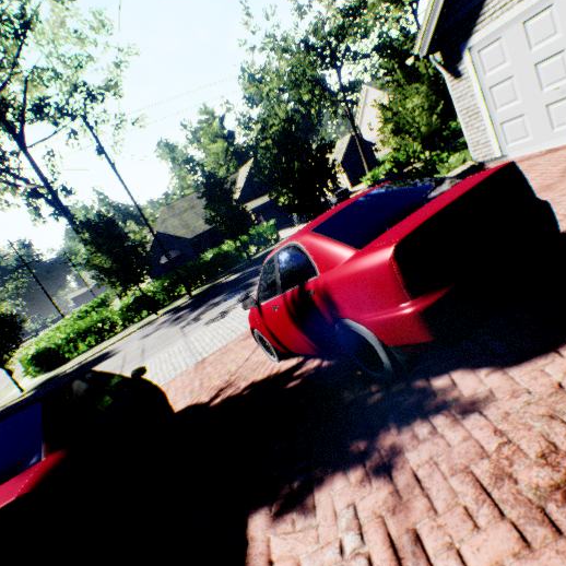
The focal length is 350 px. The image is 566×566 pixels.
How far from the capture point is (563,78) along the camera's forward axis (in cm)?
732

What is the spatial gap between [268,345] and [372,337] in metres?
3.28

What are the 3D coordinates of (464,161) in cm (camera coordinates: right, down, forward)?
(542, -363, 1017)

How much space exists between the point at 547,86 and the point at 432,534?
9.77 meters

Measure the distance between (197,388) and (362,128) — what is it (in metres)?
61.3

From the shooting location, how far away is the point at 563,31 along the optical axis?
6.95 m

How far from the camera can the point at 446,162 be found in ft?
43.8

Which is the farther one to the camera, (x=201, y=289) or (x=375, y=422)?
(x=201, y=289)

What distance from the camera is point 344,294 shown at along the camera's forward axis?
112 inches

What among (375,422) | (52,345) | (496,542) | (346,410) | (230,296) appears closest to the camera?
(496,542)

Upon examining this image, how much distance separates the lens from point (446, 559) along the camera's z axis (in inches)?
59.5

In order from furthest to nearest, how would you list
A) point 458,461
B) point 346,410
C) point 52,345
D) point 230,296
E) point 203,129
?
1. point 203,129
2. point 52,345
3. point 230,296
4. point 346,410
5. point 458,461

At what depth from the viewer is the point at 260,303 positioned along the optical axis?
512 centimetres

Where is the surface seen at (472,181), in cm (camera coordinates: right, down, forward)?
(151, -80, 271)

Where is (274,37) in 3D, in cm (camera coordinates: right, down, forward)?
(-60, -1966, 2802)

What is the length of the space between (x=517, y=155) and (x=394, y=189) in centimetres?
795

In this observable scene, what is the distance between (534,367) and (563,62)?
27.8 ft

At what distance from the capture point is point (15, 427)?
286 cm

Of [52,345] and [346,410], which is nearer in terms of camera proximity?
[346,410]

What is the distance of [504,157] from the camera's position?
929cm

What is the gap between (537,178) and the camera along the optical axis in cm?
703

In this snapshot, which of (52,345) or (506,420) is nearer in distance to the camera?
(506,420)

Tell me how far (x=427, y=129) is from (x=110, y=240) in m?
18.1
